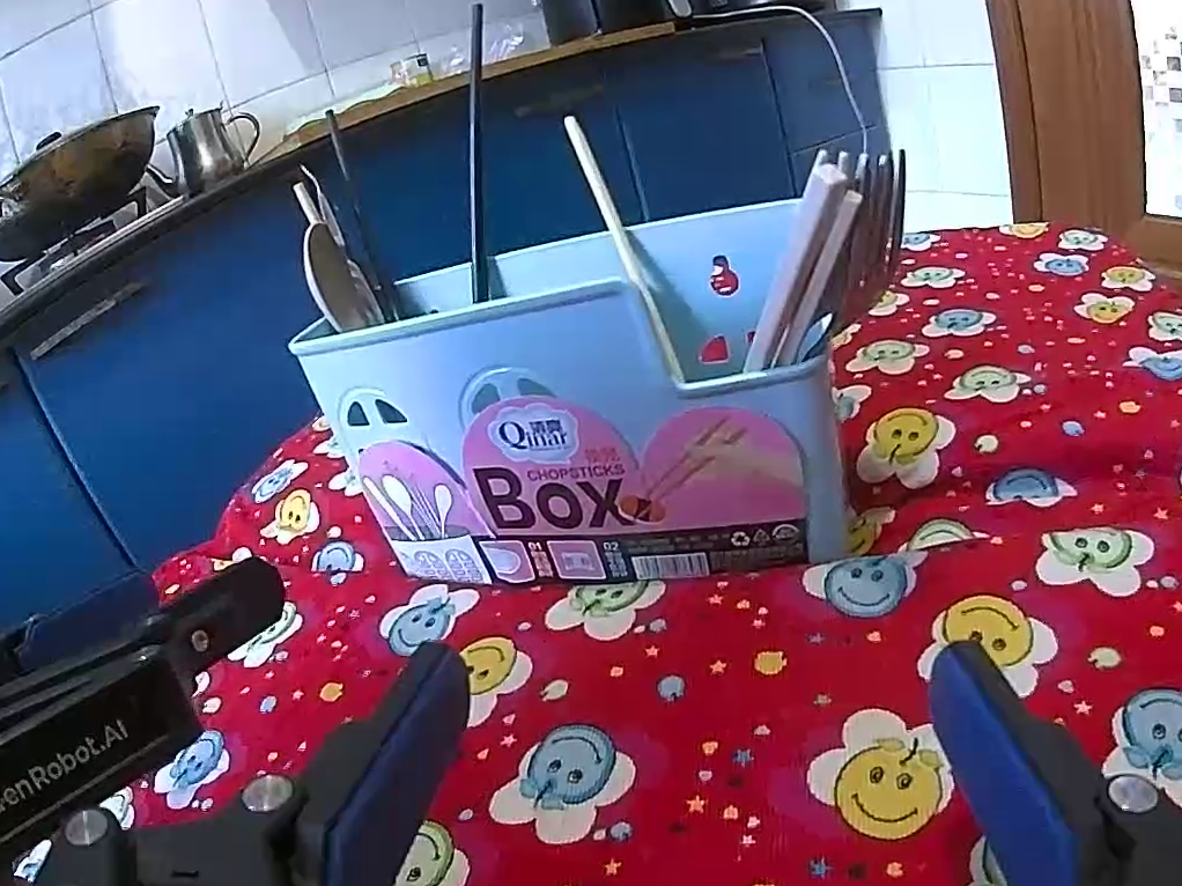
- the light blue utensil box seen at (x=536, y=403) camera depth: 8 in
- real distance the light blue utensil box seen at (x=536, y=403) to the pale blue holder seen at (x=562, y=330): 1 in
- the light blue utensil box seen at (x=536, y=403)_width: 5 in
